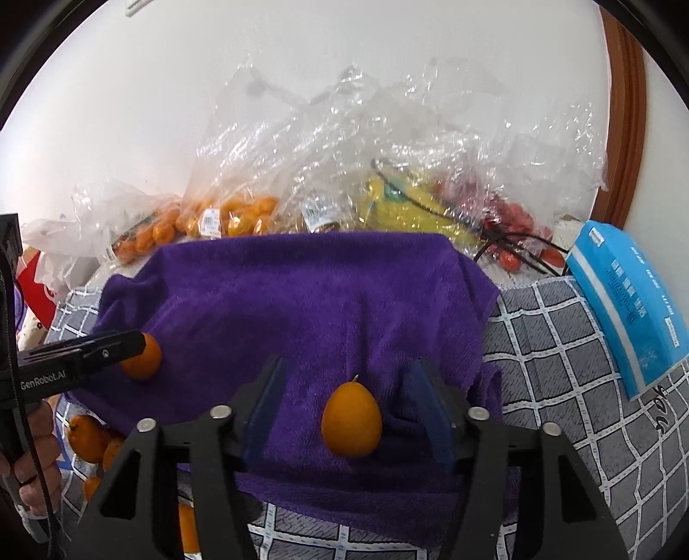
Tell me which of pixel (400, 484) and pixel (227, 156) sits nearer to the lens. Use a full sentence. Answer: When pixel (400, 484) and pixel (227, 156) are compared by distance to the camera, the closer is pixel (400, 484).
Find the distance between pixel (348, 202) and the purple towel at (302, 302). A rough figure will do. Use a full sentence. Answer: A straight line from pixel (348, 202) to the purple towel at (302, 302) would be 118 mm long.
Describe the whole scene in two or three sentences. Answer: A purple towel is spread over a table with a gray and white checked cloth, and an orange oval fruit rests on it between two dark gripper jaws. Clear plastic bags of orange, yellow and red items sit along the back against a white wall, and a blue packet is on the right. On the left, a hand is next to a black gripper device, with more orange fruit nearby.
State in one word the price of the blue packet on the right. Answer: Unknown
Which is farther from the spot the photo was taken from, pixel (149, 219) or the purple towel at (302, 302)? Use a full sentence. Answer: For pixel (149, 219) versus the purple towel at (302, 302), the deeper object is pixel (149, 219).
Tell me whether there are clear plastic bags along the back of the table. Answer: Yes, several clear plastic bags are lined up along the back.
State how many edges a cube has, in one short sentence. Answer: A cube has twelve edges.
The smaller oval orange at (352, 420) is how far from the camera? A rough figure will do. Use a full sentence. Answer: As far as I can tell, the smaller oval orange at (352, 420) is 119 mm from the camera.
